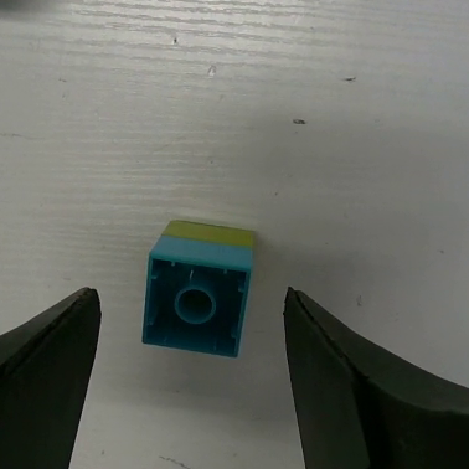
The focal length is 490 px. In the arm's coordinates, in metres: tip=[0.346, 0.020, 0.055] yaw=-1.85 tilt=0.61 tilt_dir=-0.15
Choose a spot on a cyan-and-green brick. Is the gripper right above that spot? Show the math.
Cyan-and-green brick: pixel (199, 315)
Where the gripper would land: (192, 297)
Offset right in the image ≈ 0.002 m
Offset up in the image ≈ -0.006 m
Image right, in the arm's axes = (cos(yaw), sin(yaw)) = (cos(-1.85), sin(-1.85)) = (-0.276, -0.961)
Image up, in the arm's axes = (-sin(yaw), cos(yaw)) = (0.961, -0.276)
Move = offset right × image right + offset up × image up = 0.002 × (-0.276, -0.961) + (-0.006) × (0.961, -0.276) = (-0.006, 0.000) m
New position = tip + move = (0.346, 0.020) + (-0.006, 0.000) = (0.340, 0.020) m
Length of the move = √((-0.006)² + 0.000²) = 0.006 m
Lined up (within 0.02 m)? 0.006 < 0.02, so yes
